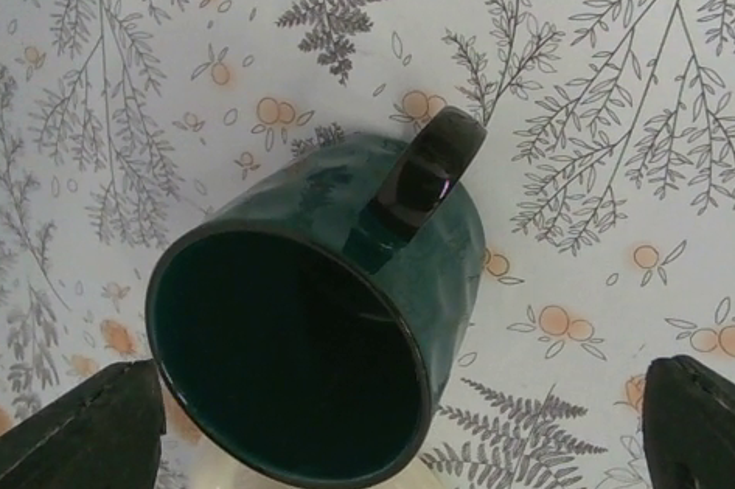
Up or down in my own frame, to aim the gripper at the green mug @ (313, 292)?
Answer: Down.
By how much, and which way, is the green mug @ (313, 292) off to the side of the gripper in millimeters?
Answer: Left by 33 mm.
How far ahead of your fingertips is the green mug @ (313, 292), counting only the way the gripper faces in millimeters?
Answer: 147 mm.
